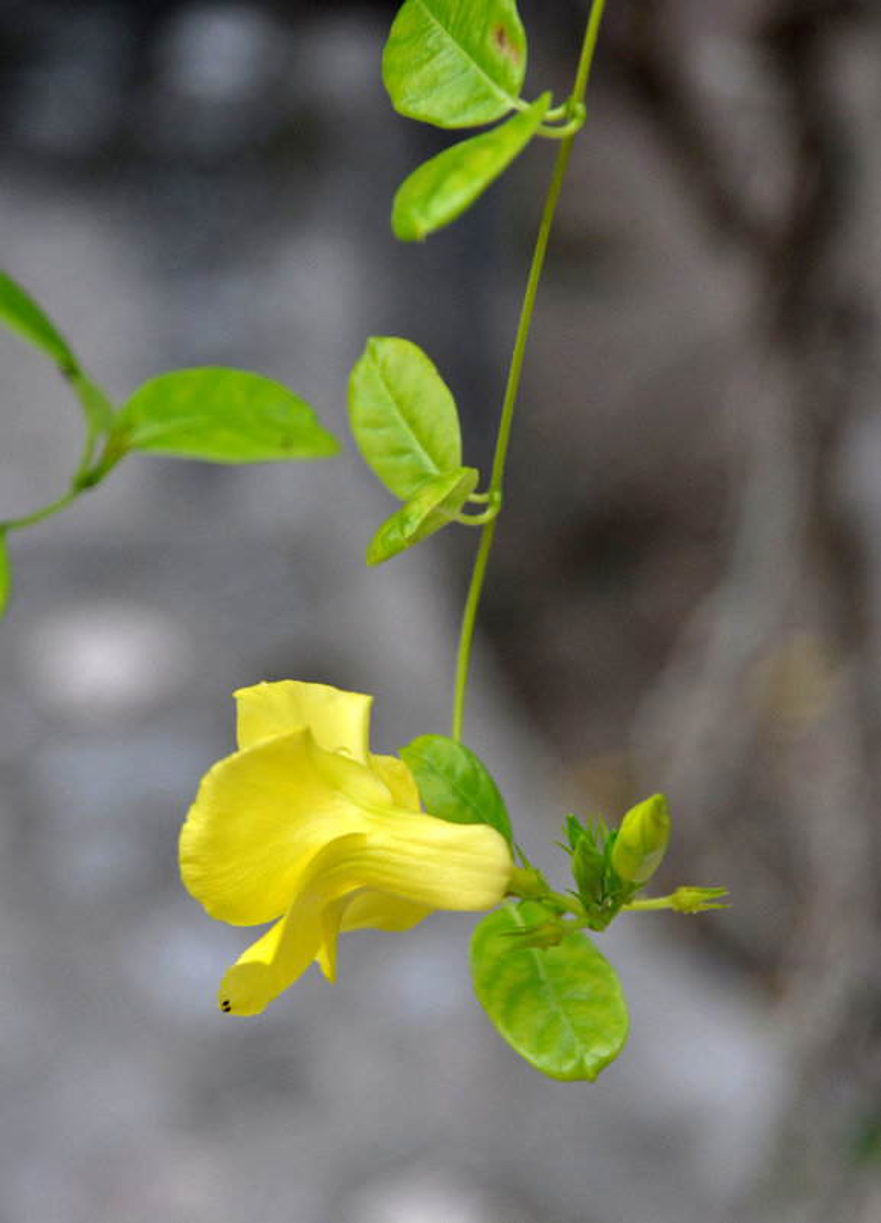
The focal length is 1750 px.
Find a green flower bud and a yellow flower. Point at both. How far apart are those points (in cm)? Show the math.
Green flower bud: at (642, 840), depth: about 28.0 cm
Yellow flower: at (321, 838), depth: about 28.0 cm
Difference across the image: about 5.1 cm
Depth difference = 28.0 - 28.0 = 0.0 cm
Straight-line distance = sqrt(difference across the image^2 + depth difference^2) = sqrt(5.1^2 + 0.0^2) = 5.1 cm
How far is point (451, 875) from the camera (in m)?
0.281
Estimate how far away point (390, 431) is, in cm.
31.3
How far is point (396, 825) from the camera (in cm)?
28.5
